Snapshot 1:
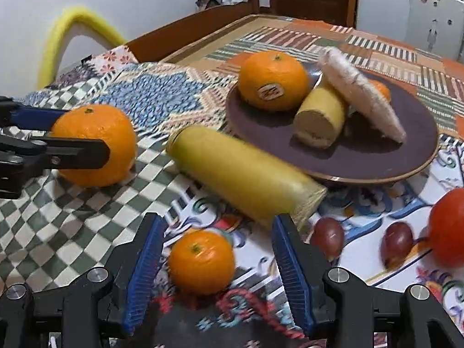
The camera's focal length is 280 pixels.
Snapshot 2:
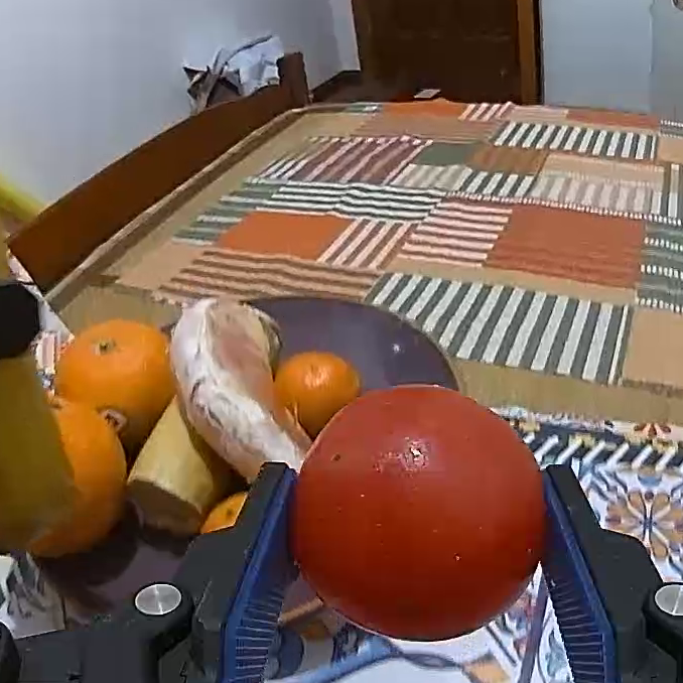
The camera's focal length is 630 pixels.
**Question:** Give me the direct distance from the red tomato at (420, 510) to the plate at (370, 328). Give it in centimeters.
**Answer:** 20.7

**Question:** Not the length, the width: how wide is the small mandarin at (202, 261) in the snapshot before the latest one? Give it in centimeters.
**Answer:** 3.3

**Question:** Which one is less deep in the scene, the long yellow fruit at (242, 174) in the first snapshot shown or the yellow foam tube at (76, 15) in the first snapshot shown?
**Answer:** long yellow fruit

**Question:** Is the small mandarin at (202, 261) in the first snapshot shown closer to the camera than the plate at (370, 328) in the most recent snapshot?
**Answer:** Yes

